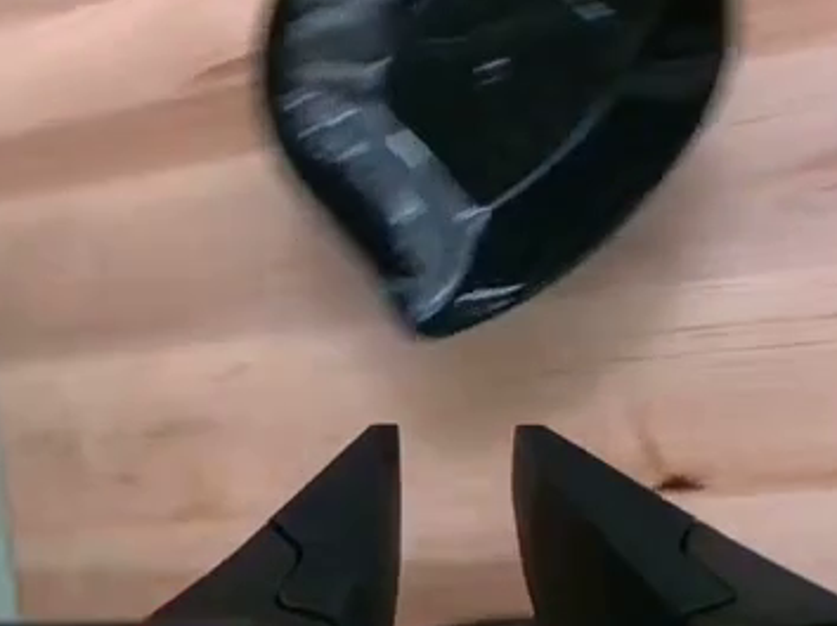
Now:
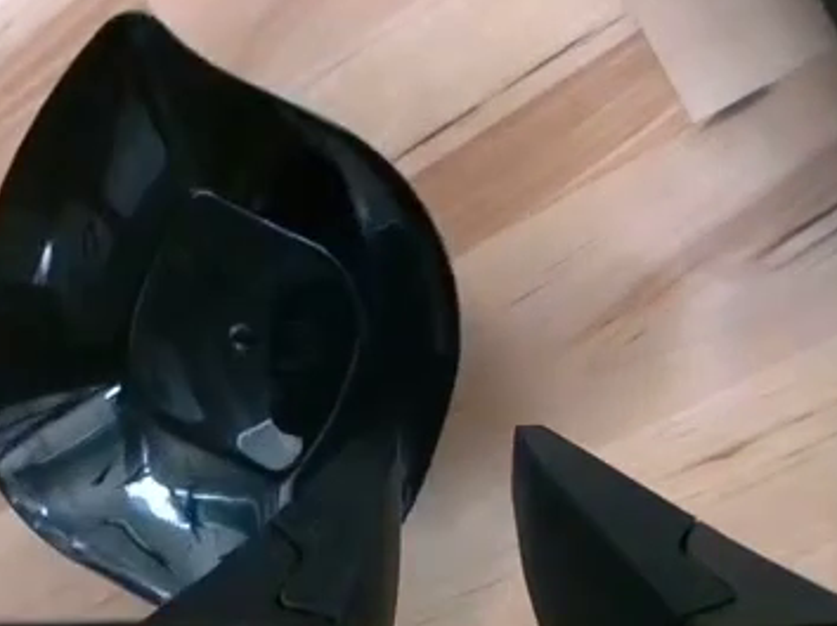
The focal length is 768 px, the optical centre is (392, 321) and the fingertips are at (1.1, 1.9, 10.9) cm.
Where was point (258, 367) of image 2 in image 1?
[498, 103]
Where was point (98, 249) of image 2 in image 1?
out of view
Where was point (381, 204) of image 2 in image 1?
out of view
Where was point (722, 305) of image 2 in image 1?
out of view
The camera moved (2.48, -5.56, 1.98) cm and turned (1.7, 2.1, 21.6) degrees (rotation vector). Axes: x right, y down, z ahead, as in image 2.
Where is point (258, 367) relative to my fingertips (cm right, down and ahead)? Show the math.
In image 1: (498, 103)
Lens distortion: small
Without the rotation = (498, 103) rotated by (-1.7, -2.1, -21.6) degrees = (387, 109)
Disparity in y = 109 - 367 = -258 px
Pixels from centre = 109 - 321 = -212 px
Depth = (focal length * move down - pixels from centre * move ahead) / disparity = (768 * (-5.56) - (-212) * 1.98) / (-258) = (-4270.08 - (-419.76)) / (-258) = -3850.32 / (-258) = 14.9 cm
Right of the camera = (x - centre x) * depth / focal length = (258 - 392) * 14.9 / 768 = -2.6 cm
Down from the camera = (y - centre y) * depth / focal length = (367 - 321) * 14.9 / 768 = 0.9 cm
Offset = (right, down, depth) - fingertips = (-2.6, 0.9, 14.9) - (1.1, 1.9, 10.9) = (-3.7, -1.0, 4.0) cm
Would the fingertips close on that exact spot? no
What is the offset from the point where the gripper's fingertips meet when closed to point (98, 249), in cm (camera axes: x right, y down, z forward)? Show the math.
In image 1: out of view, so can't triangulate
Depth: about 14.4 cm
Right of the camera = (x - centre x) * depth / focal length = (98 - 392) * 14.4 / 768 = -5.5 cm
Down from the camera = (y - centre y) * depth / focal length = (249 - 321) * 14.4 / 768 = -1.3 cm
Offset = (right, down, depth) - fingertips = (-5.5, -1.3, 14.4) - (1.1, 1.9, 10.9) = (-6.6, -3.2, 3.5) cm
Would the fingertips close on that exact spot? no
